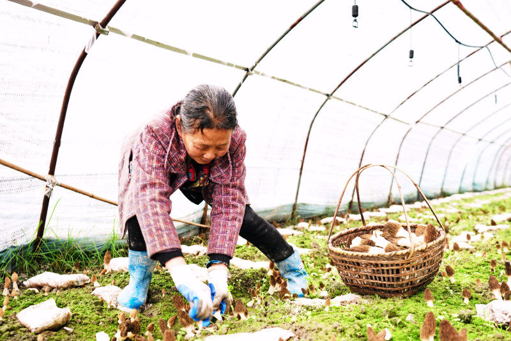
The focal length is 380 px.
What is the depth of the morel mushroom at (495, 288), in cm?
245.5
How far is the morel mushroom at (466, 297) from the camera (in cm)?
249.8
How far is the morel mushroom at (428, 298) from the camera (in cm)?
232.8
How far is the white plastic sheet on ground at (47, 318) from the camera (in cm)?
217.4
